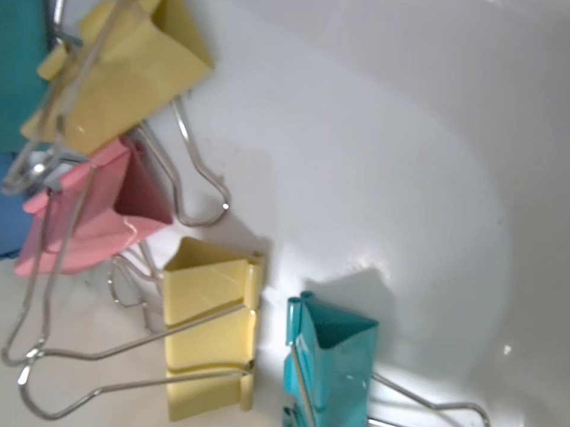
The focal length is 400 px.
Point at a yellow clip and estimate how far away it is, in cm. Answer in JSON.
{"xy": [212, 275], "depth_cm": 11.5}
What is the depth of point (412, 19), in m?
0.091
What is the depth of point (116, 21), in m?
0.097
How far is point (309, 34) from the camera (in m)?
0.099
